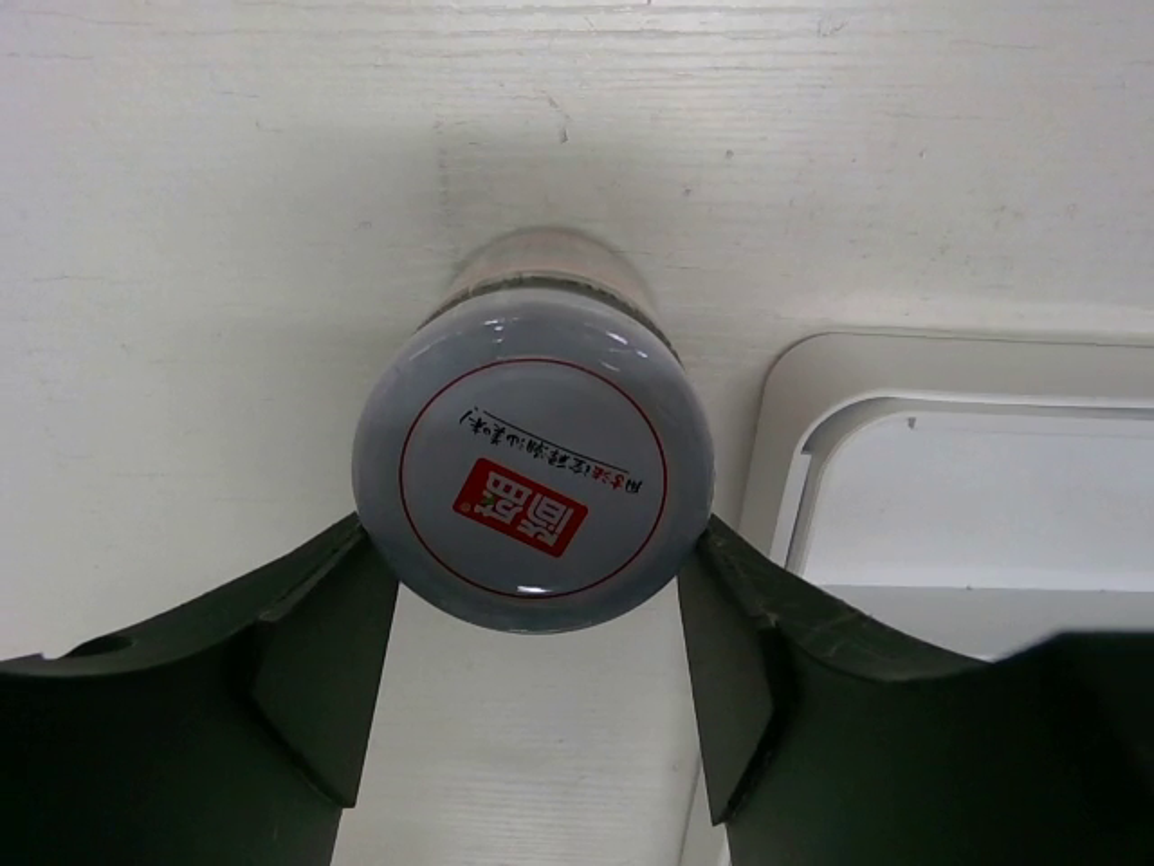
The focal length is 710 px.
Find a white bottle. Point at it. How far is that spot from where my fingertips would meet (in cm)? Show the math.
Where the fingertips would meet: at (537, 519), depth ≈ 14.9 cm
White bottle: at (534, 450), depth ≈ 11.7 cm
Forward = object depth − fingertip depth = 11.7 − 14.9 = -3.2 cm
Right of the fingertips ≈ 0.1 cm
Down from the fingertips ≈ -1.5 cm
Total distance = √(forward² + right² + down²) = √((-3.2)² + 0.1² + (-1.5)²) = 3.5 cm
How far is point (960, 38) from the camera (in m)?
0.170
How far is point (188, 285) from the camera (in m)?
0.198
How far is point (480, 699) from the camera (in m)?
0.268
